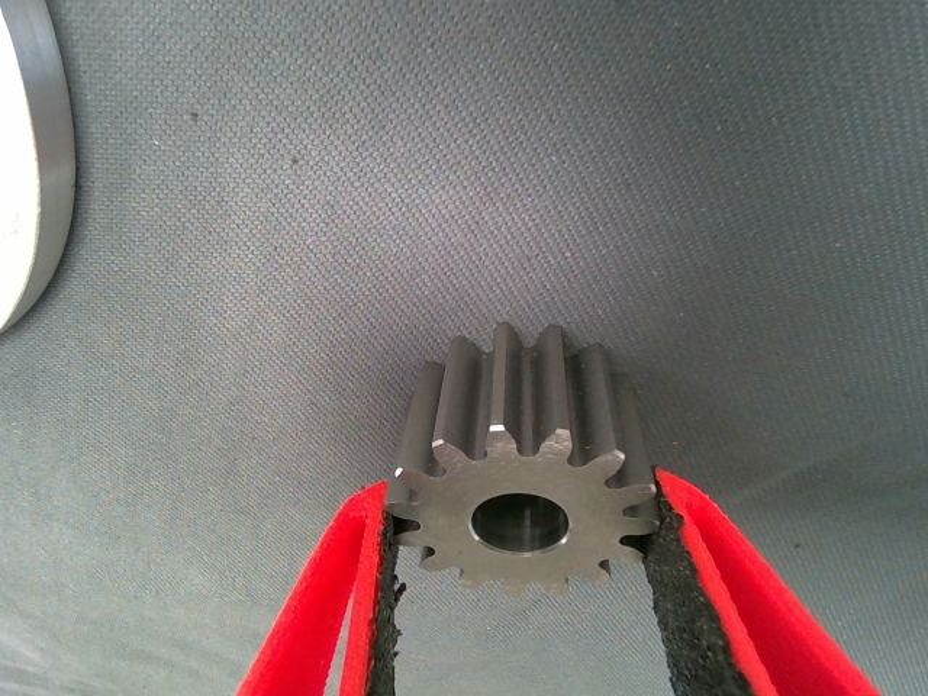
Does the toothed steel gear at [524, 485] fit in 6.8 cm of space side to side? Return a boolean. true
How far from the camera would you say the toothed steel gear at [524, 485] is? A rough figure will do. 3 in
